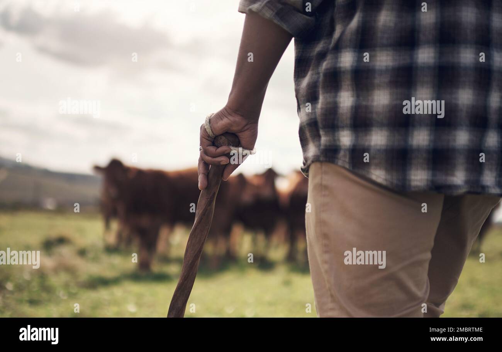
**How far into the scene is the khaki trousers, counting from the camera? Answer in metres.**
The khaki trousers sits about 1.36 m away.

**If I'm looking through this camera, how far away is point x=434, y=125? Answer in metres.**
1.36 m, roughly.

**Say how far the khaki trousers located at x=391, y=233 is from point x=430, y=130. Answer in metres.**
Approximately 0.24 m.

